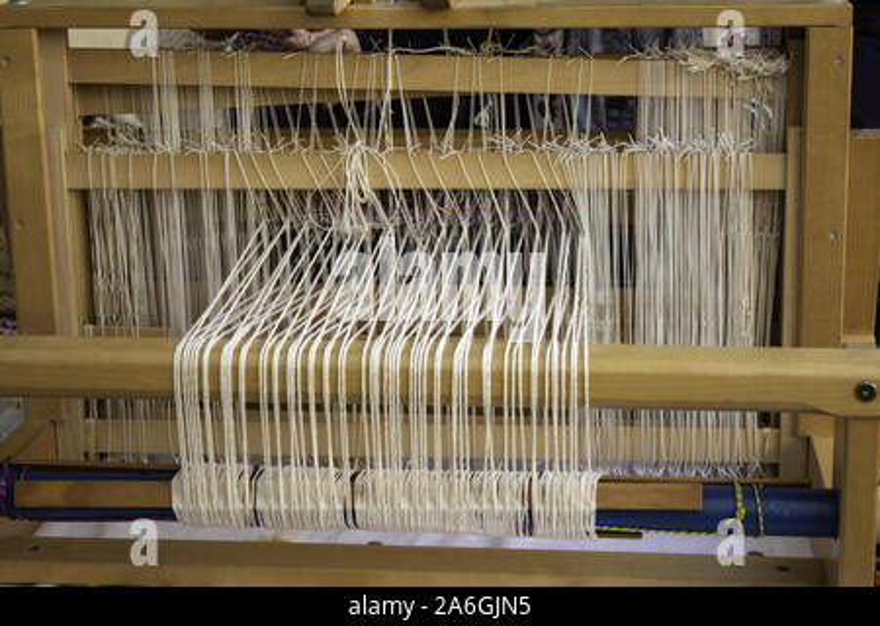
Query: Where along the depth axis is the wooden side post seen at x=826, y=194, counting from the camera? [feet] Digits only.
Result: 5.8
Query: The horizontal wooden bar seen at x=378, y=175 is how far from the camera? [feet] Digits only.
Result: 5.9
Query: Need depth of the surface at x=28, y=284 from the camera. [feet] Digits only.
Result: 6.1
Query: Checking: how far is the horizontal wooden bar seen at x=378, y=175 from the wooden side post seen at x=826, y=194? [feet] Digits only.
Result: 1.5
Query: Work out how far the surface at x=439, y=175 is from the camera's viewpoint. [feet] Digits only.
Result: 5.9
